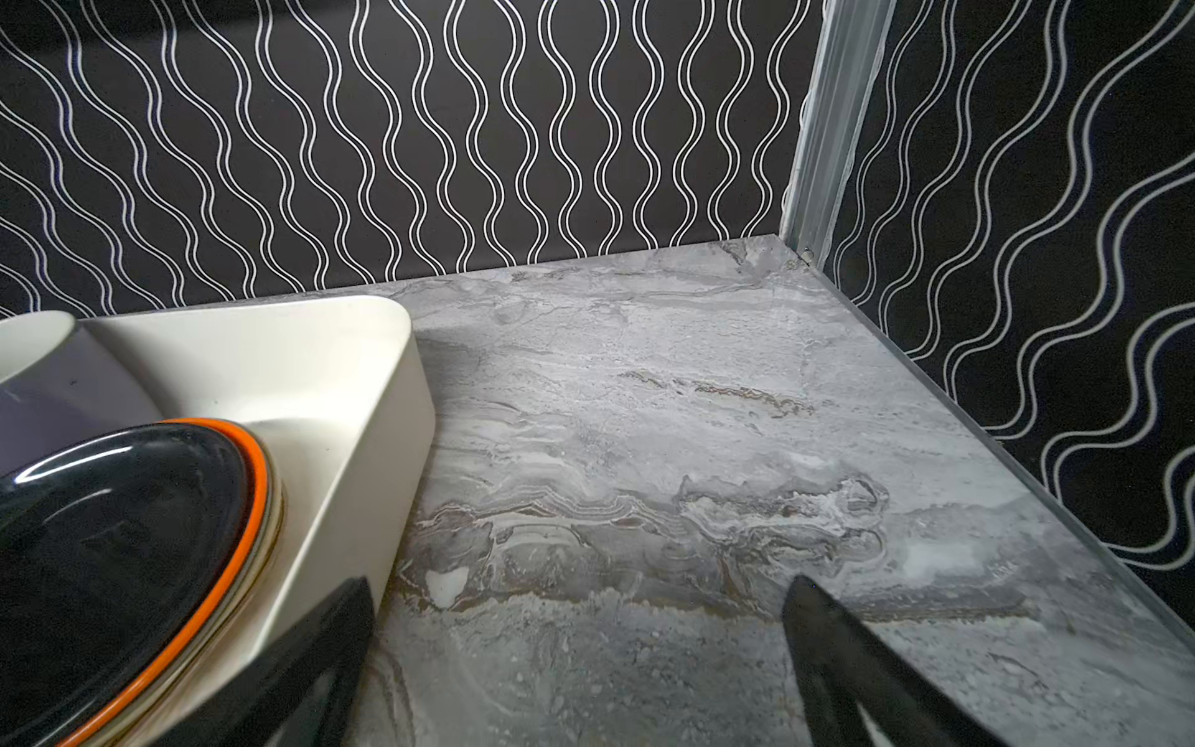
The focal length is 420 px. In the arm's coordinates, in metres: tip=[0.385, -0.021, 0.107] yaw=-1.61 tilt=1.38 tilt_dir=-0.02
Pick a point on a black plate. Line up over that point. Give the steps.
Black plate: at (126, 515)
Going straight down, the gripper lands at: (595, 733)
Gap right in the image ≈ -0.218 m
Gap up in the image ≈ 0.074 m
Image right, in the arm's axes = (cos(yaw), sin(yaw)) = (cos(-1.61), sin(-1.61)) = (-0.039, -0.999)
Image up, in the arm's axes = (-sin(yaw), cos(yaw)) = (0.999, -0.039)
Move = gap right * image right + gap up * image up = -0.218 * (-0.039, -0.999) + 0.074 * (0.999, -0.039) = (0.082, 0.215) m
Target = tip + move = (0.385, -0.021) + (0.082, 0.215) = (0.467, 0.194) m
Distance to move = sqrt(0.082^2 + 0.215^2) = 0.230 m
Lined up already (within 0.02 m)? 0.230 >= 0.02, so no
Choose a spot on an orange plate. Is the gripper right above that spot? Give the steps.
Orange plate: at (251, 449)
Going straight down, the gripper lands at: (595, 733)
Gap right in the image ≈ -0.171 m
Gap up in the image ≈ 0.102 m
Image right, in the arm's axes = (cos(yaw), sin(yaw)) = (cos(-1.61), sin(-1.61)) = (-0.039, -0.999)
Image up, in the arm's axes = (-sin(yaw), cos(yaw)) = (0.999, -0.039)
Move = gap right * image right + gap up * image up = -0.171 * (-0.039, -0.999) + 0.102 * (0.999, -0.039) = (0.109, 0.167) m
Target = tip + move = (0.385, -0.021) + (0.109, 0.167) = (0.494, 0.146) m
Distance to move = sqrt(0.109^2 + 0.167^2) = 0.199 m
Lined up (within 0.02 m)? 0.199 >= 0.02, so no
